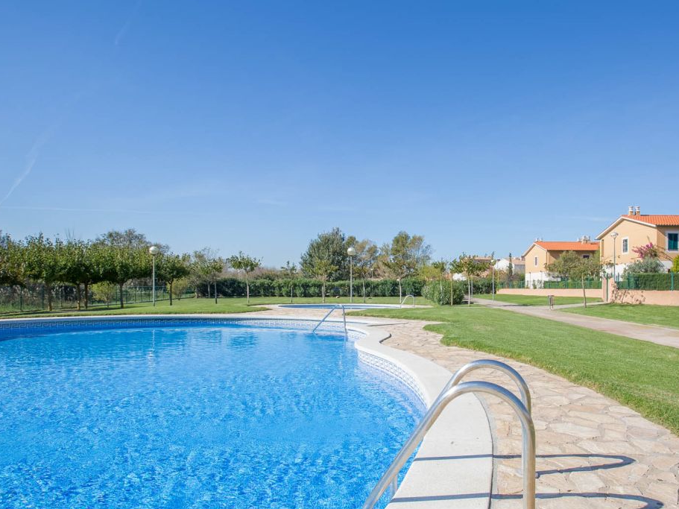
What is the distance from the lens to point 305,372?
954 cm

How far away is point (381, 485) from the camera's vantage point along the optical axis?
251cm

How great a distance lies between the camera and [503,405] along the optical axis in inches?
194

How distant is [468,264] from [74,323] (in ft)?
76.9

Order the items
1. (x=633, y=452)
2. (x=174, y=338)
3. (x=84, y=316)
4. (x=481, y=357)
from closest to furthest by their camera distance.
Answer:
(x=633, y=452) < (x=481, y=357) < (x=174, y=338) < (x=84, y=316)

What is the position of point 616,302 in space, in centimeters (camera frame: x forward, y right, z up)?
(2339, 1616, -281)

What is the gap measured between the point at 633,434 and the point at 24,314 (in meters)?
26.3

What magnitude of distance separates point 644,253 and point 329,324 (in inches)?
1208

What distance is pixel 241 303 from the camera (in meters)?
29.9

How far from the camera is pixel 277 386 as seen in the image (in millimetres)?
8422

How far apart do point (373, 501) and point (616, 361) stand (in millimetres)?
6330

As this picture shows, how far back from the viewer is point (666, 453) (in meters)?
3.24

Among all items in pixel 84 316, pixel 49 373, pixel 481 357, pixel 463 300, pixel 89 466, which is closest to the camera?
pixel 89 466

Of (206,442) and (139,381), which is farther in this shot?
(139,381)

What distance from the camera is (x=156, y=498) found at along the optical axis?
4.25 m

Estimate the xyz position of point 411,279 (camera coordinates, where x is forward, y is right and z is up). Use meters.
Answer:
(38.22, 6.55, -2.39)

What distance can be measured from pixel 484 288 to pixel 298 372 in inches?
1528

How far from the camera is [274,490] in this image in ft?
14.1

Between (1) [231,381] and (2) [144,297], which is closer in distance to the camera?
(1) [231,381]

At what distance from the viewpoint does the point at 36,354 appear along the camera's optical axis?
1331 centimetres

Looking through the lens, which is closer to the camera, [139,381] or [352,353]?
[139,381]

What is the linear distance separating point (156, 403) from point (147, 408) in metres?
0.24

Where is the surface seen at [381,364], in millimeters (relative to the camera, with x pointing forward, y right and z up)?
(9021, 931, -2356)
